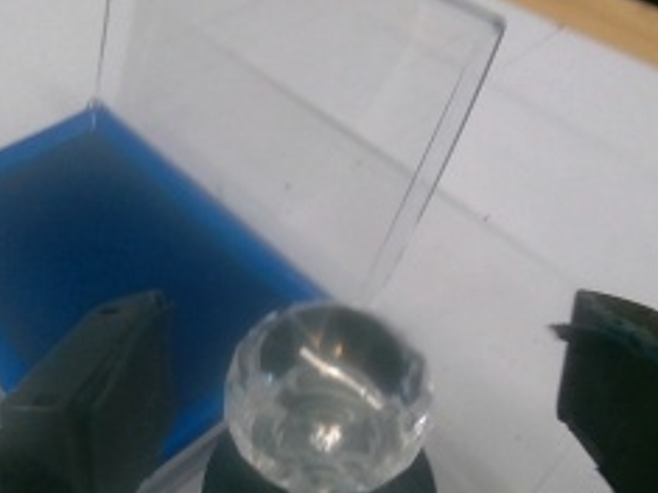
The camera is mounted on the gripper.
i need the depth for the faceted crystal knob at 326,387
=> roughly 0.096 metres
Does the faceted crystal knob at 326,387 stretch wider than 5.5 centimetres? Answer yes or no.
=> no
